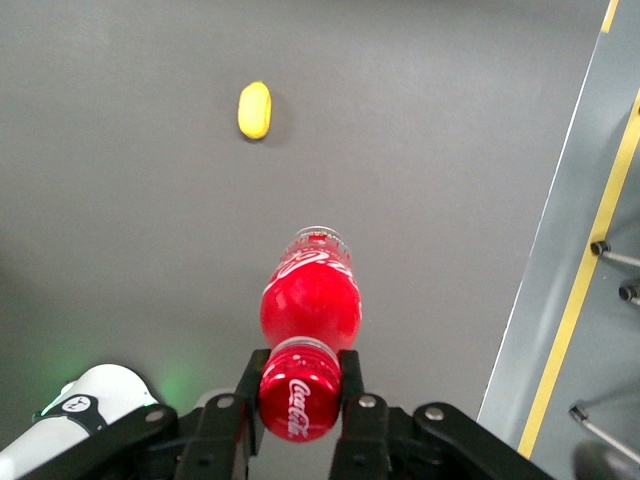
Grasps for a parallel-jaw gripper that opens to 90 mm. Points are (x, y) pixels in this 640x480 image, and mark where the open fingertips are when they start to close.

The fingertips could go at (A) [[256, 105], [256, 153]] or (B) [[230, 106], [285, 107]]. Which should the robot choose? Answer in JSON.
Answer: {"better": "B", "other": "finger_hits_object"}

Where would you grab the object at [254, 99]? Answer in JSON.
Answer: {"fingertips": [[237, 110], [277, 114]]}

